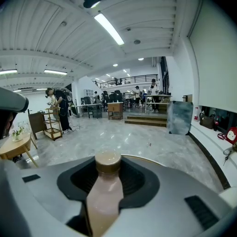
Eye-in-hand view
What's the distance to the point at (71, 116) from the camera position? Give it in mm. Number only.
4084
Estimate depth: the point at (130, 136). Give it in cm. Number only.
153.8
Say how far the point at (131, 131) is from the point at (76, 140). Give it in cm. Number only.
135.7
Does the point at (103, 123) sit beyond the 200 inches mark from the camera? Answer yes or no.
no
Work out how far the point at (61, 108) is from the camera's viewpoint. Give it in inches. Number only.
60.9
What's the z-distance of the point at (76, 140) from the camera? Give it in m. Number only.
1.359
